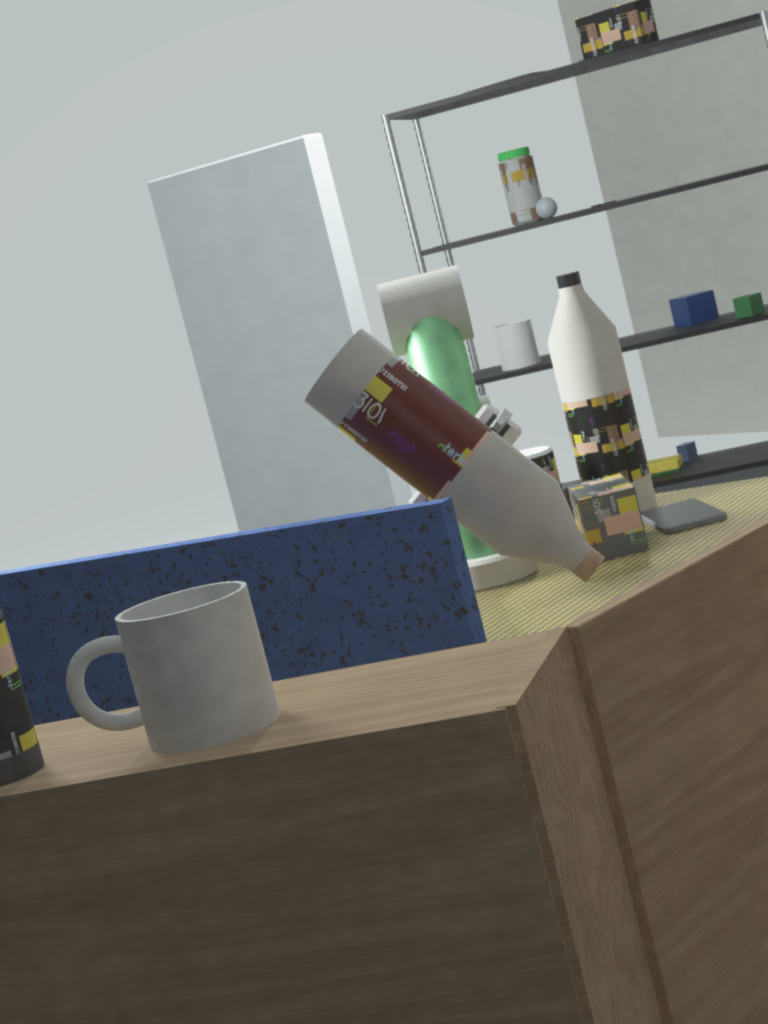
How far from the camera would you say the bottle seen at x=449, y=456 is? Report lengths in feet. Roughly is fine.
6ft.
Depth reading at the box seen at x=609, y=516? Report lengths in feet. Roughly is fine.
7ft.
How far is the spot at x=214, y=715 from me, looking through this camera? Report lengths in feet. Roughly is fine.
4ft.
